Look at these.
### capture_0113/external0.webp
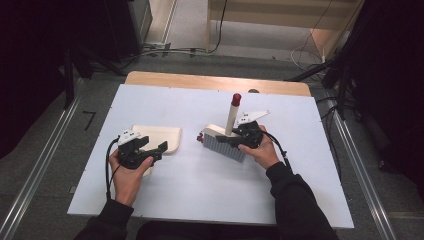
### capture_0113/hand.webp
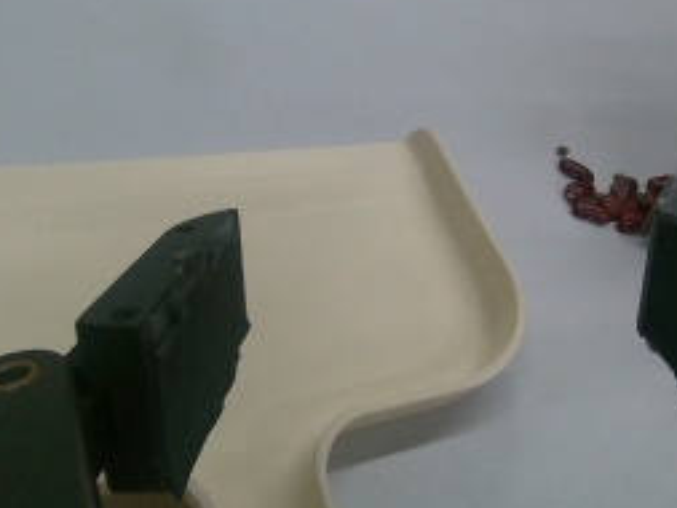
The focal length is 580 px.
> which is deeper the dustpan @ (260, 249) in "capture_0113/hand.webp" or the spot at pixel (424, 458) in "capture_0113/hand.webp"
the dustpan @ (260, 249) in "capture_0113/hand.webp"
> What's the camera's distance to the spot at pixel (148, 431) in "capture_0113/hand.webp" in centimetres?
roughly 6.8 cm
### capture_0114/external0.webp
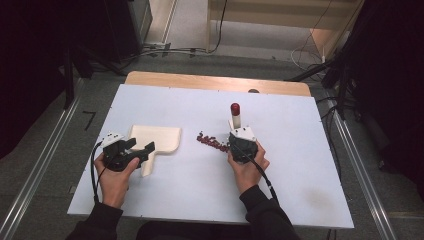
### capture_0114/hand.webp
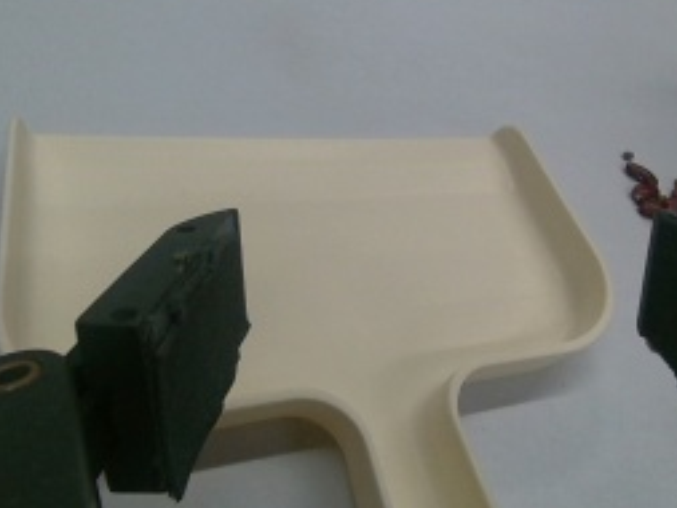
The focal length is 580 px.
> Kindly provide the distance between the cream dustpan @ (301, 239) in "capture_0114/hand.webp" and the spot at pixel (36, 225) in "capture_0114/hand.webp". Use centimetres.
roughly 7.5 cm
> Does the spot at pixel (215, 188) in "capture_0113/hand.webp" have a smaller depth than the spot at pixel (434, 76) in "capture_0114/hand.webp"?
yep
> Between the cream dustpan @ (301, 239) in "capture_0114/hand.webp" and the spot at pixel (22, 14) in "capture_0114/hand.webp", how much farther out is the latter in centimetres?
roughly 3.5 cm
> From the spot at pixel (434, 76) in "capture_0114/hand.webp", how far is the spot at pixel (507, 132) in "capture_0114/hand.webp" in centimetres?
roughly 5.3 cm
